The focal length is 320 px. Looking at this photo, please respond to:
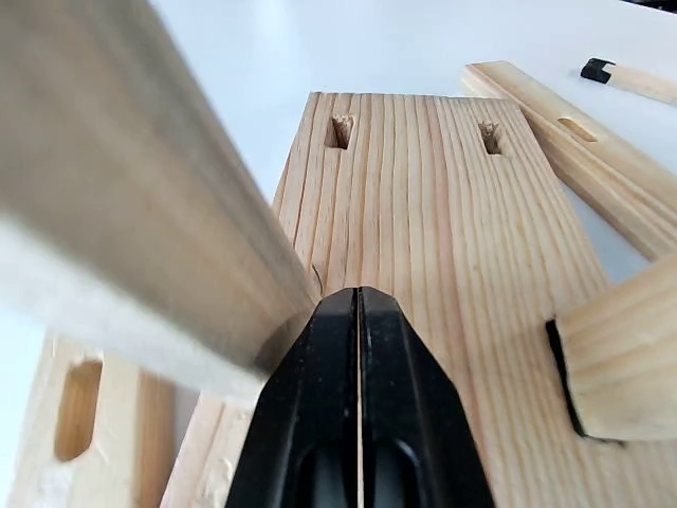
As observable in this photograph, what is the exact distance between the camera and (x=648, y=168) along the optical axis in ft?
0.596

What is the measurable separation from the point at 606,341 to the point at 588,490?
3.9 centimetres

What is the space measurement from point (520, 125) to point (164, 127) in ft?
0.604

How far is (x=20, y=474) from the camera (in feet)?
0.292

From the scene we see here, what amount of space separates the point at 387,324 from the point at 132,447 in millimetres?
92

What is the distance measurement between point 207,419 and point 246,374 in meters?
0.024

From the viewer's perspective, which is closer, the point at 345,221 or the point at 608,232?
the point at 345,221

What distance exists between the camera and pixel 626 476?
0.274 ft

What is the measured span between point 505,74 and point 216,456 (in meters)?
0.298

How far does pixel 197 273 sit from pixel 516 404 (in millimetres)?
89

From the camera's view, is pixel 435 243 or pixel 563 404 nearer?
pixel 563 404

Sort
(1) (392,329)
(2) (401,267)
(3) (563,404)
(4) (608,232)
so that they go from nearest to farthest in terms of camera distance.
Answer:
(1) (392,329) → (3) (563,404) → (2) (401,267) → (4) (608,232)

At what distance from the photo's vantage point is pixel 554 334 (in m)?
0.101

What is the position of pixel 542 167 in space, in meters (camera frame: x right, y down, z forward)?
(0.093, -0.052, 0.156)

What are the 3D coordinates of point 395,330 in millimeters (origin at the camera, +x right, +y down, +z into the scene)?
(10, 12, 70)

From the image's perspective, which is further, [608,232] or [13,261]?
[608,232]

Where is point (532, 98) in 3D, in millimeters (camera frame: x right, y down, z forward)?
(125, -121, 221)

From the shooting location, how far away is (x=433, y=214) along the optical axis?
13.3 cm

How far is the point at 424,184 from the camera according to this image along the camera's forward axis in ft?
0.475

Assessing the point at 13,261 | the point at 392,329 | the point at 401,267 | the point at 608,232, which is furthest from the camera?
the point at 608,232

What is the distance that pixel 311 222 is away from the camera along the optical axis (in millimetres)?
130

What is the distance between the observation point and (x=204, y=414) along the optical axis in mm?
89

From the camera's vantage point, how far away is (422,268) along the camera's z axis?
0.117 meters
